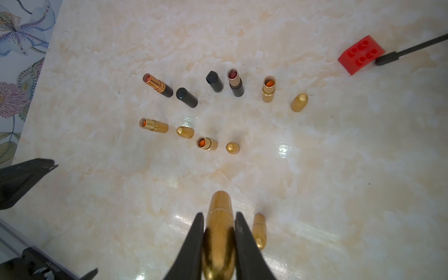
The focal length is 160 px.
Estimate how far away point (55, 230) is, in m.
0.35
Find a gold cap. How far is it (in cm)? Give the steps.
Position in the image: (299, 102)
Opposite edges: (293, 110), (306, 94)
Size in pixels = √((306 − 293)² + (110 − 94)²) = 21 px
Real size ≈ 2.9 cm
Depth = focal length × real size ÷ size in pixels = 160 × 2.9 ÷ 21 = 22.1 cm
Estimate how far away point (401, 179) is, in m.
0.21
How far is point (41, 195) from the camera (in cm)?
37.4
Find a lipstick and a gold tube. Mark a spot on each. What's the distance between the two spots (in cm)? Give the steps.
Lipstick: pixel (156, 84), depth ≈ 26.3 cm
Gold tube: pixel (218, 245), depth ≈ 7.3 cm
Difference across the image ≈ 16.4 cm
Depth difference = 26.3 − 7.3 = 19.0 cm
Distance = √(difference across the image² + depth difference²) = √(16.4² + 19.0²) = 25.1 cm
